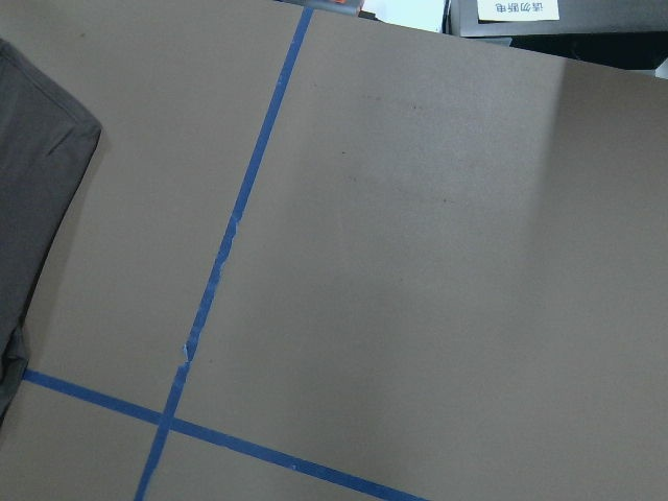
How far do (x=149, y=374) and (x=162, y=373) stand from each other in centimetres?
1.1

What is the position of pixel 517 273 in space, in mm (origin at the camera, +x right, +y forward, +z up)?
(152, 404, -21)

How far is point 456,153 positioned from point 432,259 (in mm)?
98

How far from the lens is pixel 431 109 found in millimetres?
440

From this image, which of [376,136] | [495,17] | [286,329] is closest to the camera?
[286,329]

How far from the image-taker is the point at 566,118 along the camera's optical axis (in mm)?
428

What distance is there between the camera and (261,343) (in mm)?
408

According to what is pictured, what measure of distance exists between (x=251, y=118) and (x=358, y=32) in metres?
0.13

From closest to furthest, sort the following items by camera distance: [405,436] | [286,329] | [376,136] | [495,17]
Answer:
[405,436], [286,329], [376,136], [495,17]

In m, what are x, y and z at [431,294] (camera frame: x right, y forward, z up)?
(0.081, 0.406, -0.039)

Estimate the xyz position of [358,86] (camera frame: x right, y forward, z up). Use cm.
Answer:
(2.2, 45.0, 15.2)

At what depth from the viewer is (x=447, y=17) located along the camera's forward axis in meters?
0.57

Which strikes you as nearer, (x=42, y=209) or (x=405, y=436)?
(x=405, y=436)

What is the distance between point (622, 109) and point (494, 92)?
0.11 m

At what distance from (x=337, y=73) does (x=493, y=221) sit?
199 mm

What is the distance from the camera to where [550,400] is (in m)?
0.38

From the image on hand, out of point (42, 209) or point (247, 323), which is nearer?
point (247, 323)

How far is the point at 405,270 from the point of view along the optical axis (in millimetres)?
411

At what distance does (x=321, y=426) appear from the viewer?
0.39 metres

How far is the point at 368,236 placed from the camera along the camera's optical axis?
420 millimetres

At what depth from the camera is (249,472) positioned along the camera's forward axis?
38.7 cm

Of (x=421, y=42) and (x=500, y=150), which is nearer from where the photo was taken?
(x=500, y=150)

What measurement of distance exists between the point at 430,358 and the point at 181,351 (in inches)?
8.27
